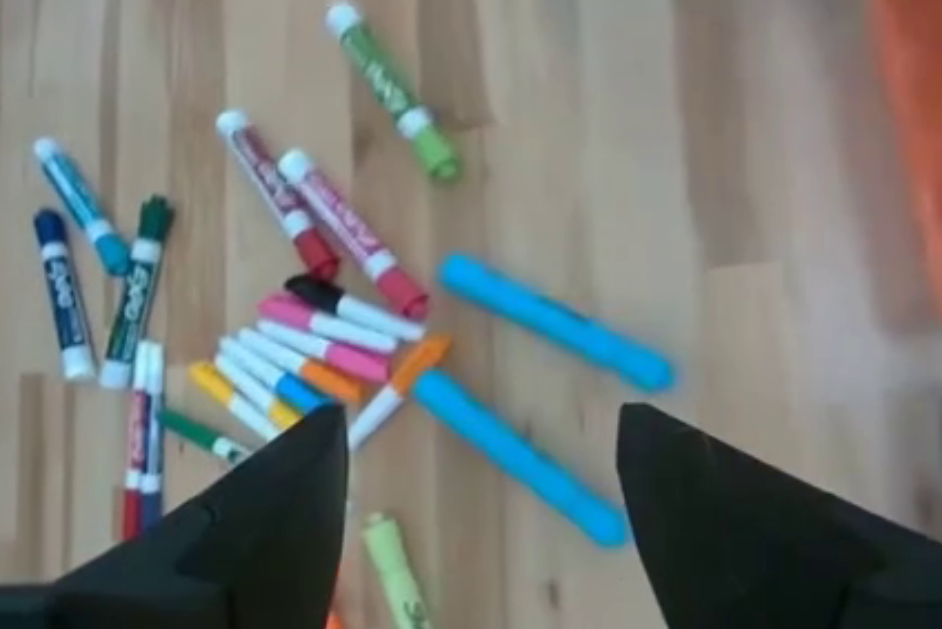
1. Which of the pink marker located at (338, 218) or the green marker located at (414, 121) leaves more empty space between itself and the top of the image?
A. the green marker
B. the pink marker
B
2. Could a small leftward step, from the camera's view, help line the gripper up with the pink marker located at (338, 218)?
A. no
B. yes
B
